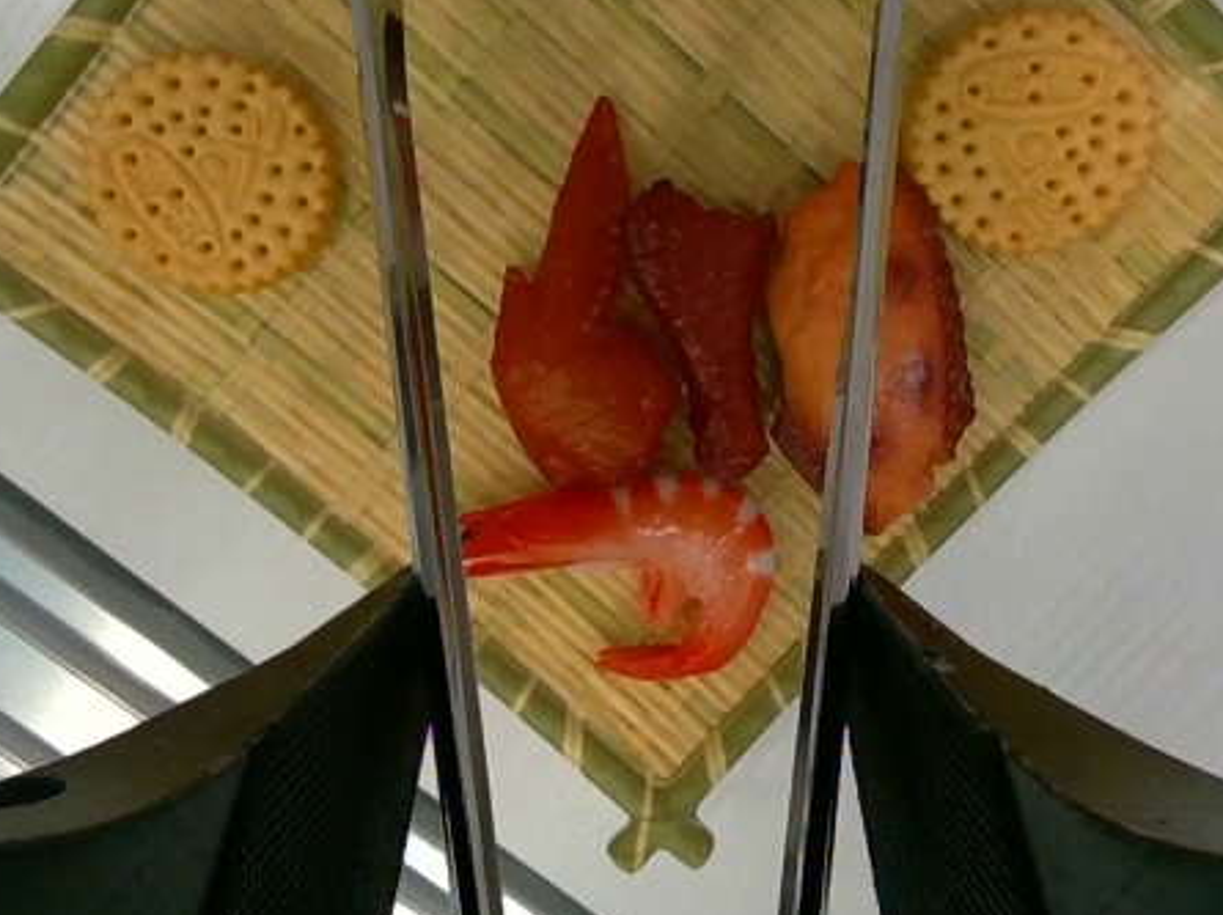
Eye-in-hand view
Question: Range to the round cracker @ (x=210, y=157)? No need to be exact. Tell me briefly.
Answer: About 213 millimetres from the camera.

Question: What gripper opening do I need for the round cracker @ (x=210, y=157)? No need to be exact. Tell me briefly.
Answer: Around 48 millimetres across.

